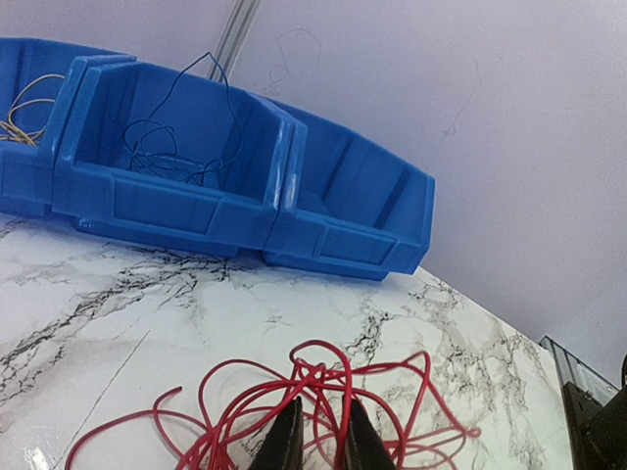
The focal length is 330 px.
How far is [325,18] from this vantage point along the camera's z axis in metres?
0.47

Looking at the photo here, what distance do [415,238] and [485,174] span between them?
19.3cm

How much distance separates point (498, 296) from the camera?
0.42m

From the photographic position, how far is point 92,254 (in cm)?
18.4

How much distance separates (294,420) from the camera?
7.8 centimetres

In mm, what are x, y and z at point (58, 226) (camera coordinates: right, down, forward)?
(-188, -11, 187)

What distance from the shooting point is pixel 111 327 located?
5.74 inches

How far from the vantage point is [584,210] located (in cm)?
34.2

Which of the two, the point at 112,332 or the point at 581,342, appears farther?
the point at 581,342

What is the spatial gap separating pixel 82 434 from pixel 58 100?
0.602 feet

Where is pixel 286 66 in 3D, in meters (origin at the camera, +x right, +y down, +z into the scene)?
(-0.058, -0.309, 0.525)

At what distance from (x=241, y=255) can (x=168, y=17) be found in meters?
0.47

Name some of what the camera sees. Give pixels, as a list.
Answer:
- red cable (323, 387)

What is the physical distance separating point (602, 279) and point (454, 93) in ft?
1.10

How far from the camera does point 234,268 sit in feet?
0.80

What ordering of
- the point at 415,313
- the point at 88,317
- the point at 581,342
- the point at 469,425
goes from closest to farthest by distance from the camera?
the point at 88,317 → the point at 469,425 → the point at 415,313 → the point at 581,342

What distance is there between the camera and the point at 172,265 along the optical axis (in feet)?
0.70

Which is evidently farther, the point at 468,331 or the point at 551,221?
the point at 551,221
